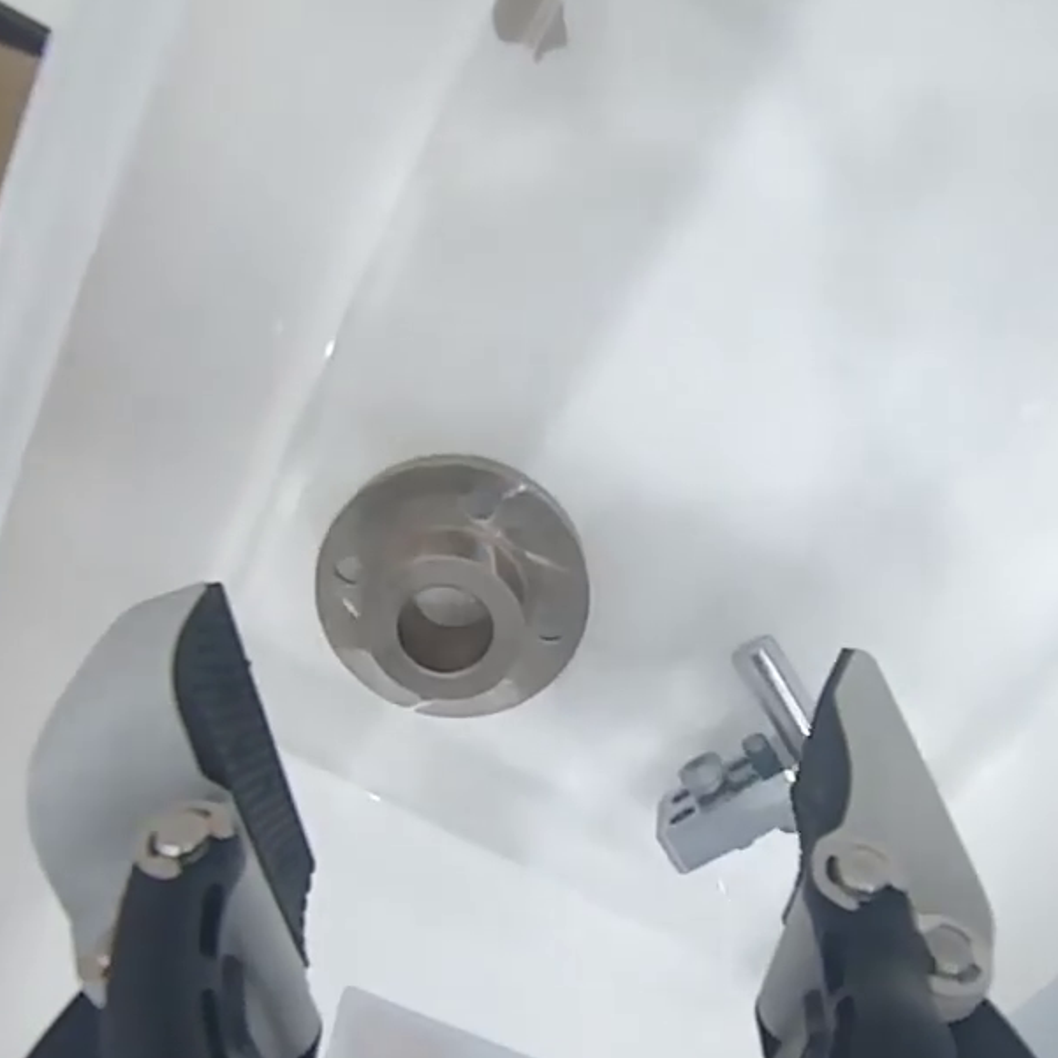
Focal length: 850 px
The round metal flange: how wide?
54 millimetres
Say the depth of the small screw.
134 millimetres
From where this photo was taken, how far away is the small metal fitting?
187 millimetres
